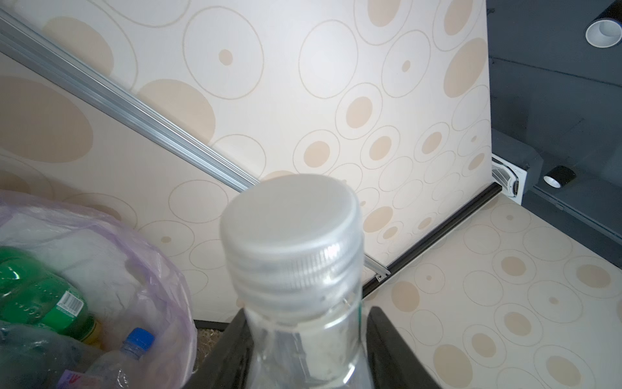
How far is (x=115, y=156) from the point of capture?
32.9 cm

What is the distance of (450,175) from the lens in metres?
0.670

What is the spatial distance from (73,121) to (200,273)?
382mm

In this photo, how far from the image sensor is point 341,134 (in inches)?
17.47

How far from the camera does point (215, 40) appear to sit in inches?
11.34

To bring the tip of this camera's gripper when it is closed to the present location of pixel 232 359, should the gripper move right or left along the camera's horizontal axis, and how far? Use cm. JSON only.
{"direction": "left", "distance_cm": 2.4}

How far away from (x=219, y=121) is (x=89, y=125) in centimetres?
16.5

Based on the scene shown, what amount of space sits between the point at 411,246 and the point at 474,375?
38.9cm

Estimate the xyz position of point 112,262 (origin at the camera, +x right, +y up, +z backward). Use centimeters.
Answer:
(-27.3, -8.8, -30.2)

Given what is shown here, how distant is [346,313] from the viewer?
6.7 cm

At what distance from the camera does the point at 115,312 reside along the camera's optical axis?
12.69 inches

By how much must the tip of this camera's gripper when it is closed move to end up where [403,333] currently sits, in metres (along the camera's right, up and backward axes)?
(0.348, -0.421, -0.698)

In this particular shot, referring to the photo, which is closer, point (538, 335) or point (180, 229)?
point (180, 229)

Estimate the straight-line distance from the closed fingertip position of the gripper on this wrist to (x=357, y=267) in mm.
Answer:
44

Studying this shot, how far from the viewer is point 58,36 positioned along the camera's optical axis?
0.783 feet

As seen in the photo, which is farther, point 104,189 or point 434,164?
point 434,164

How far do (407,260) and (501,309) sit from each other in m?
0.295

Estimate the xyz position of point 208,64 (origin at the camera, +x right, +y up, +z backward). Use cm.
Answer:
(-13.8, 16.9, -30.0)

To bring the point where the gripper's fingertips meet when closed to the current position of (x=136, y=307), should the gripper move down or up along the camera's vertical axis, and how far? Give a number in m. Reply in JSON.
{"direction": "down", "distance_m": 0.101}

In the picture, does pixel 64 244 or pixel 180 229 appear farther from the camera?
pixel 180 229

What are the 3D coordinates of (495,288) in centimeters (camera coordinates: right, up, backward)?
(59.9, -28.0, -69.5)

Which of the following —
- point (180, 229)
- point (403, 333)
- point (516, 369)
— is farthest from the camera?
point (403, 333)

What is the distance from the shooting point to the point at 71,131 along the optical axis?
0.292 metres

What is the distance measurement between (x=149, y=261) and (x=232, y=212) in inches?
12.45

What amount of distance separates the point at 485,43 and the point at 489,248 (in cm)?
60.9

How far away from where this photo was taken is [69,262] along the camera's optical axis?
282 mm

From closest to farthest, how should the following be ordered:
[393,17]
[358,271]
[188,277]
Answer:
[358,271]
[393,17]
[188,277]
